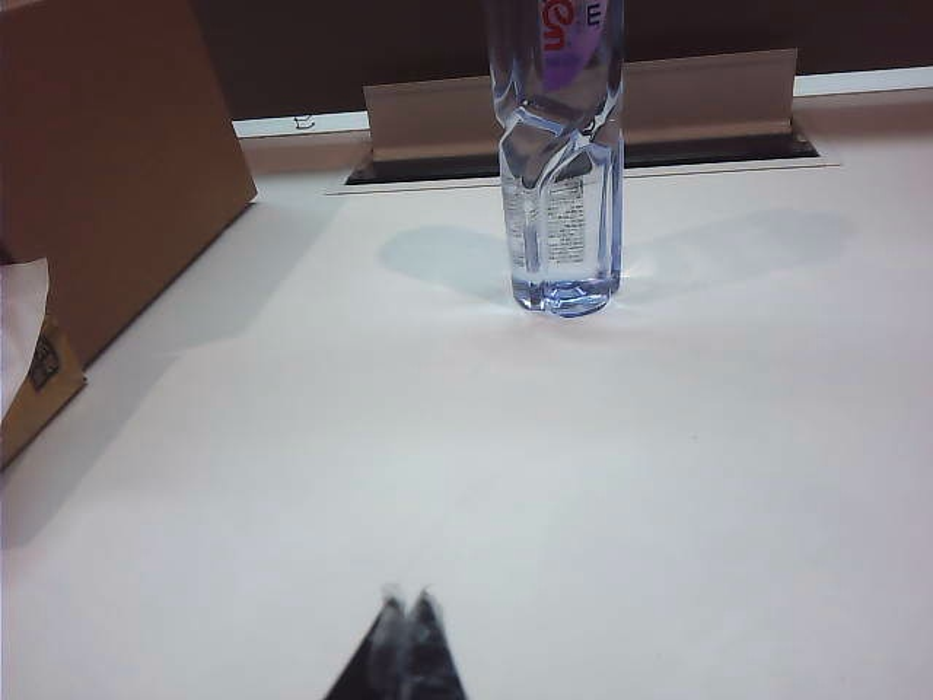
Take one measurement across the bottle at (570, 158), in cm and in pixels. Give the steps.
Real span ≈ 6.1 cm
Edge pixels: (499, 158), (623, 158)
Span in pixels = 623 − 499 = 124 px
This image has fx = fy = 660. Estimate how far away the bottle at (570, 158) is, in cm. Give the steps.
Distance = focal length × real span / span in pixels = 660 × 6.1 / 124 = 32.5 cm
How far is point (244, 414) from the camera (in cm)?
33.1
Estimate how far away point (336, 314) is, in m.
0.397
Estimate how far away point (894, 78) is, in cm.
57.5
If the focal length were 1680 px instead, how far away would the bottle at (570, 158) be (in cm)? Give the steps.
Distance = focal length × real span / span in pixels = 1680 × 6.1 / 124 = 82.6 cm
